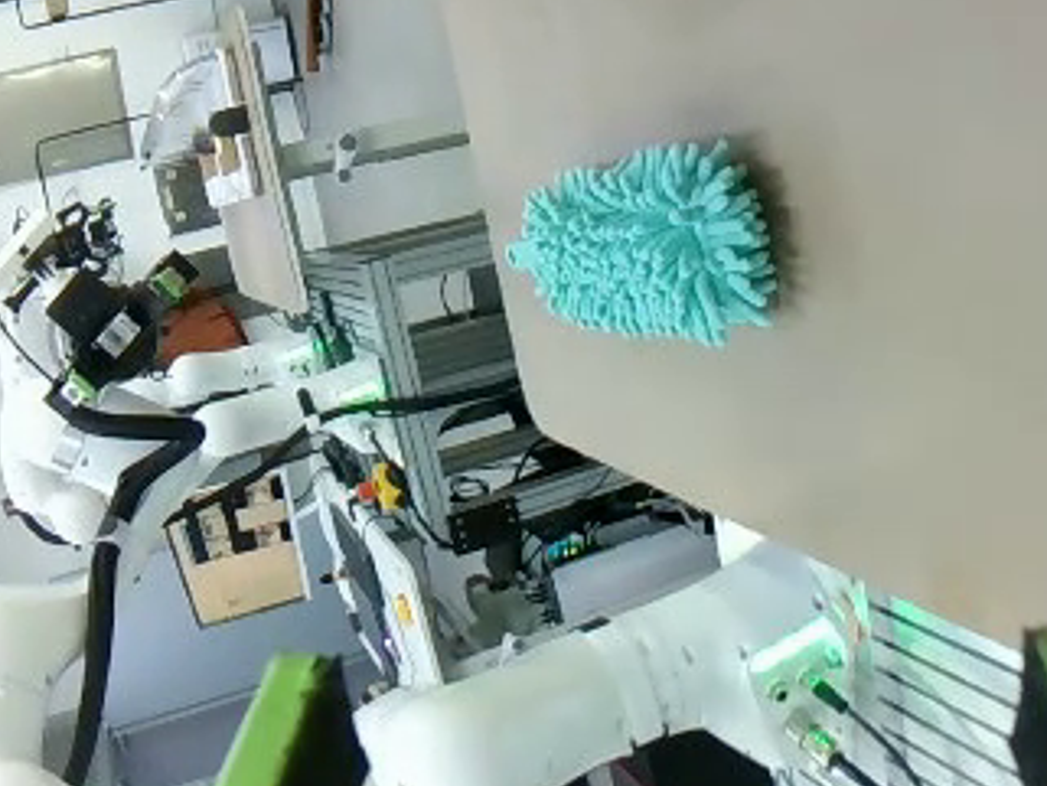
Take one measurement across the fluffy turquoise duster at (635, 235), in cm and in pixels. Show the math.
Physical size ≈ 10.3 cm
Edges: (623, 162), (652, 332)
Size in pixels = sqrt((652 - 623)^2 + (332 - 162)^2) = 172 px
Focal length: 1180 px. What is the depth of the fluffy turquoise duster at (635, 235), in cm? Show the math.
Distance from the camera = focal length * physical size / size in pixels = 1180 * 10.3 / 172 = 70.7 cm
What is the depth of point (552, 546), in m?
2.68
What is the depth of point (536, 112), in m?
0.88
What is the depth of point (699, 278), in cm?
64.3
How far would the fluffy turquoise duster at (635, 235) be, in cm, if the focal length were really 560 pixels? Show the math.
Distance from the camera = focal length * physical size / size in pixels = 560 * 10.3 / 172 = 33.5 cm
